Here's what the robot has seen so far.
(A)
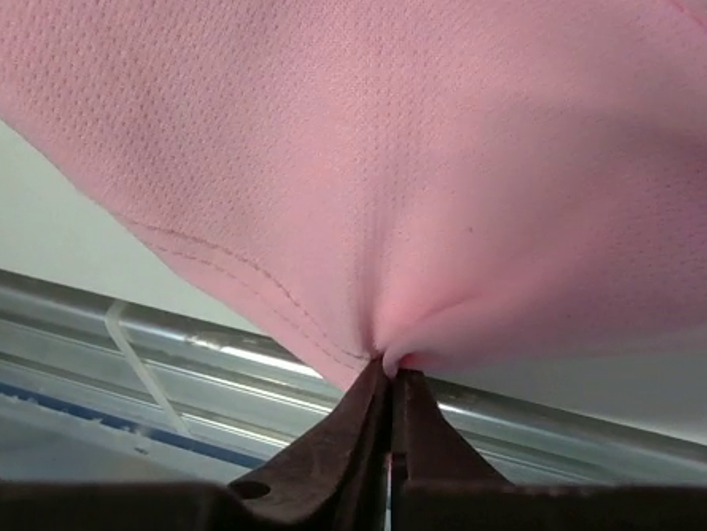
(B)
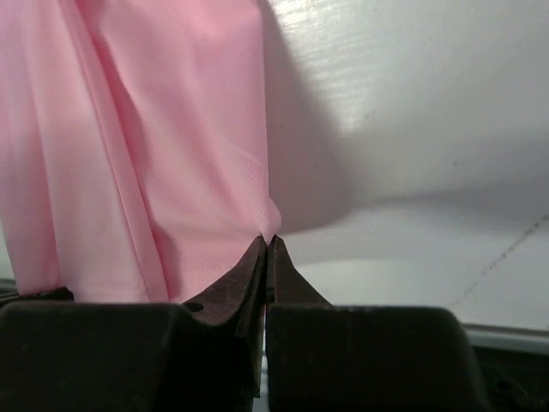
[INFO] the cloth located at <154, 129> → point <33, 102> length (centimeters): 8.0
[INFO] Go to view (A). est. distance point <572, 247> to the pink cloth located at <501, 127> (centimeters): 2.3
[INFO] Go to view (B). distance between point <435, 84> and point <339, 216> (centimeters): 8.0
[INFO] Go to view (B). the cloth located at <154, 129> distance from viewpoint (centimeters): 18.6
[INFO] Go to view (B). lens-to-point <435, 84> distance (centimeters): 13.8
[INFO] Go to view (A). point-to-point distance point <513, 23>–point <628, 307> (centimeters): 5.0
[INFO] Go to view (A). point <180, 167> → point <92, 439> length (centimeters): 17.2
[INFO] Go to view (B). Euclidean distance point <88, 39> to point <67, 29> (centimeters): 1.1
